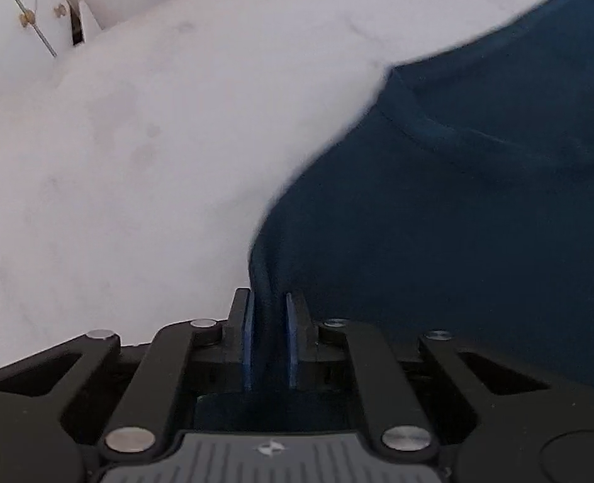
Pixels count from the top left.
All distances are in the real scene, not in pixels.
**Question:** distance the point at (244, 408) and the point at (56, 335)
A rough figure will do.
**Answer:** About 10 cm apart.

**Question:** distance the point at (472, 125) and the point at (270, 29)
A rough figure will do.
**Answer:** About 13 cm apart.

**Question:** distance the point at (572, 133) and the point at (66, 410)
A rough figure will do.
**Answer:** About 21 cm apart.

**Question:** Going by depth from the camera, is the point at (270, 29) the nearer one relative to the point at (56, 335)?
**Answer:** no

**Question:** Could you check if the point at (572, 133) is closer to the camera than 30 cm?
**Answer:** yes

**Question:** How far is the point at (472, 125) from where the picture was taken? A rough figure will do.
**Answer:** 19 cm.

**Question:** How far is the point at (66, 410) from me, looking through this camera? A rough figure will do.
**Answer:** 7 cm, roughly.

